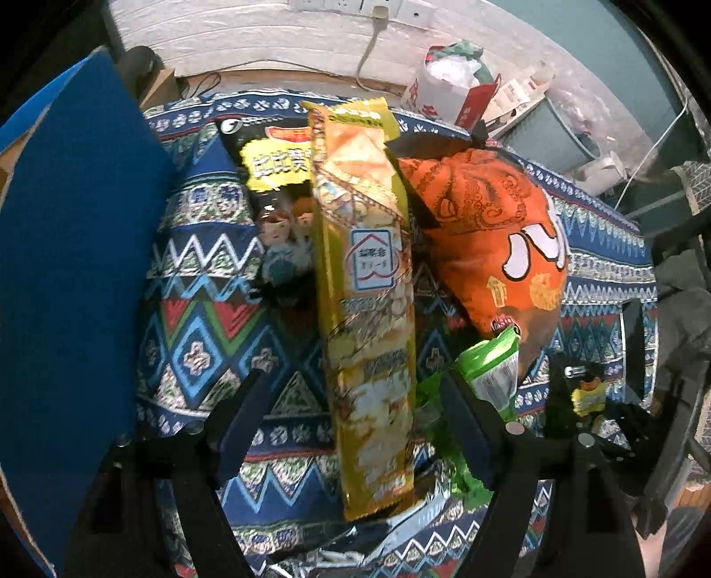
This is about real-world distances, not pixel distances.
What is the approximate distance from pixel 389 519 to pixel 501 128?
0.844 metres

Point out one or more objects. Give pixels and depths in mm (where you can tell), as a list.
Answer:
- pale cable (369, 49)
- grey-blue bin (550, 132): 467 mm
- patterned cloth (205, 283): 126 mm
- white brick-textured wall (265, 36)

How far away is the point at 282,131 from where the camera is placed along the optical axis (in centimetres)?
11.1

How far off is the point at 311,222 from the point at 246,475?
5.40 inches

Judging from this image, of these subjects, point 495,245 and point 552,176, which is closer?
point 495,245

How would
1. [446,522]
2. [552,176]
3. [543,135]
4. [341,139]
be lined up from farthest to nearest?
1. [543,135]
2. [552,176]
3. [446,522]
4. [341,139]

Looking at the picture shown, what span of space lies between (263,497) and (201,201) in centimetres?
17.2

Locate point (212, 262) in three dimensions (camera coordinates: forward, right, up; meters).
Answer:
(0.128, -0.074, 0.019)

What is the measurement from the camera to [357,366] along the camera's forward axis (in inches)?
4.18

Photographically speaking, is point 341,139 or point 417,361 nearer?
point 341,139

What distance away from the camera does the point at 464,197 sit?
0.098 metres

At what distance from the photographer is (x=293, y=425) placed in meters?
0.135

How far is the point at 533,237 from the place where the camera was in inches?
4.18

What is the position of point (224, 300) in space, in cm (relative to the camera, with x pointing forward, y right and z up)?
(12.9, -6.6, 0.0)

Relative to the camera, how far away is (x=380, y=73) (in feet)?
1.866

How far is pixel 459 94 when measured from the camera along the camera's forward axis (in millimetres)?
411

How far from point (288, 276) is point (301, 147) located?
6.4 cm

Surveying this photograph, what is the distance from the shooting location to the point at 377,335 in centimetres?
10.8
